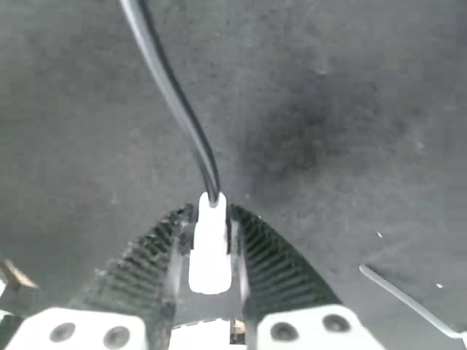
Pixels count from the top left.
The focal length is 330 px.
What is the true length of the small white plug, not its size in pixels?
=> 3.2 centimetres.
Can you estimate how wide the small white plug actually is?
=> 1.3 centimetres.
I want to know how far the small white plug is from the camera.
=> 11.8 centimetres.
